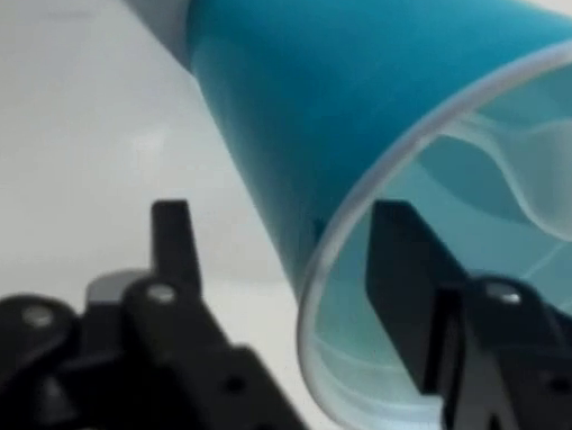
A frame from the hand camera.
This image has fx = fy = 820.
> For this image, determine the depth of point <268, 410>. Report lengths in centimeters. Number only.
9.5
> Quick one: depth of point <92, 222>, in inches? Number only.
10.3
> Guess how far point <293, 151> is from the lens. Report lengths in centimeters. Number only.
16.6
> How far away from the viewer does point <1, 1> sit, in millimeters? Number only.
205
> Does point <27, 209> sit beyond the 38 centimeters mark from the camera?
No
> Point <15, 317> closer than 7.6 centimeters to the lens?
No
